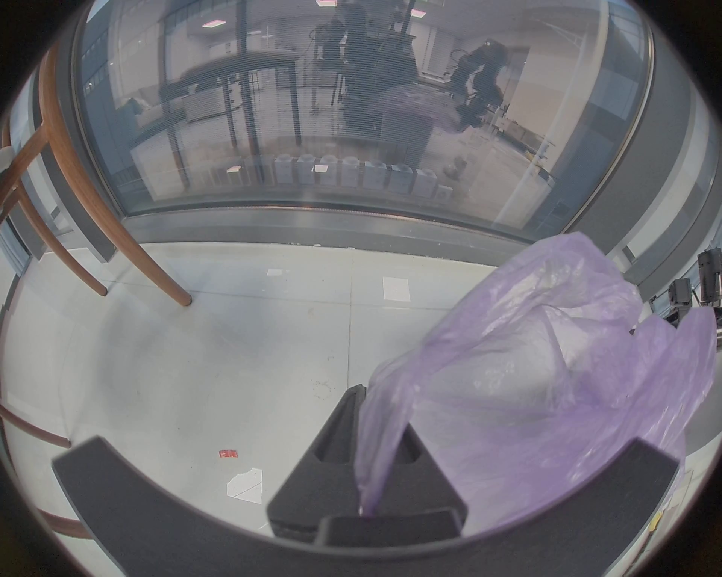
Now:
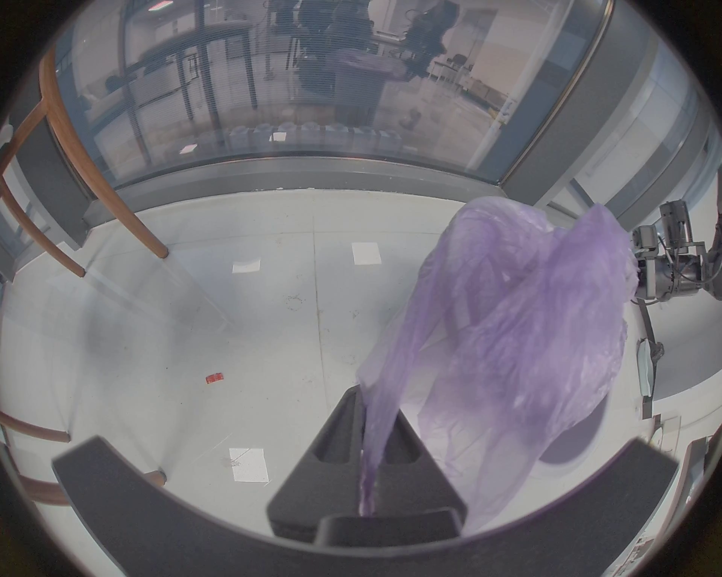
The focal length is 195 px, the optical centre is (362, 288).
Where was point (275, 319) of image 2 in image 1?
[299, 405]
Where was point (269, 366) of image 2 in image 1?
[288, 454]
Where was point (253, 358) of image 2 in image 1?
[272, 442]
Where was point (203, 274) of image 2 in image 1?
[226, 336]
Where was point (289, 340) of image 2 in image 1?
[313, 430]
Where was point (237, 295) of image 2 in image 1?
[260, 369]
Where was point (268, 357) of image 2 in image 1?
[288, 444]
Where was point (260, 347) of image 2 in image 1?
[281, 433]
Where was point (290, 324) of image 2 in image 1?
[316, 412]
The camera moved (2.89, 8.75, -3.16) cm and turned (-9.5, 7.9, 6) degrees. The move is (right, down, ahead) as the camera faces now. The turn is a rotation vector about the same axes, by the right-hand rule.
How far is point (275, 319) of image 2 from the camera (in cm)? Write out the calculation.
Match in image 1: (299, 405)
Lens distortion: too large to triangulate
Estimated depth: about 29.2 cm
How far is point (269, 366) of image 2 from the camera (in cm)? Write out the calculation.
Match in image 1: (288, 454)
Lens distortion: too large to triangulate
Estimated depth: about 26.0 cm
